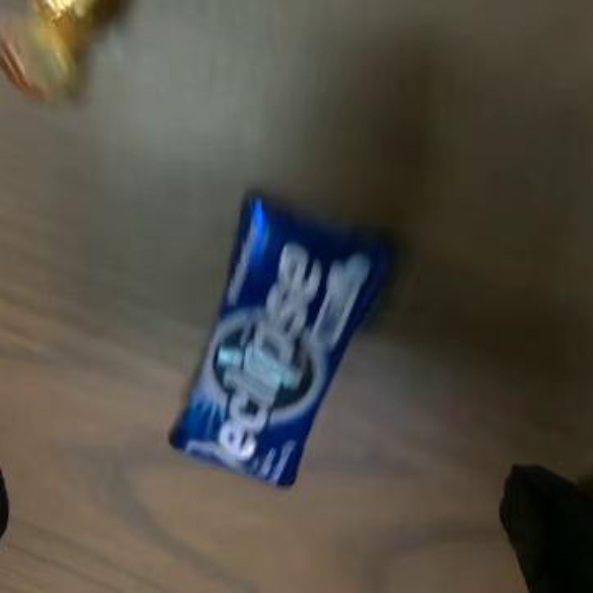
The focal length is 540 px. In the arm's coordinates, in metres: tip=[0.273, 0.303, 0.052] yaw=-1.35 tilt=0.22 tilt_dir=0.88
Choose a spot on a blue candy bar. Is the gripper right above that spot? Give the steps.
Blue candy bar: pixel (279, 340)
Where the gripper would land: (284, 373)
Gap right in the picture ≈ -0.002 m
Gap up in the picture ≈ 0.009 m
Picture right, in the arm's axes = (cos(yaw), sin(yaw)) = (cos(-1.35), sin(-1.35)) = (0.219, -0.976)
Picture up, in the arm's axes = (-sin(yaw), cos(yaw)) = (0.976, 0.219)
Move = gap right * picture right + gap up * picture up = -0.002 * (0.219, -0.976) + 0.009 * (0.976, 0.219) = (0.008, 0.004) m
Goal = tip + move = (0.273, 0.303) + (0.008, 0.004) = (0.281, 0.307) m
Length of the move = sqrt(0.008^2 + 0.004^2) = 0.009 m
Lined up (within 0.02 m)? 0.009 < 0.02, so yes
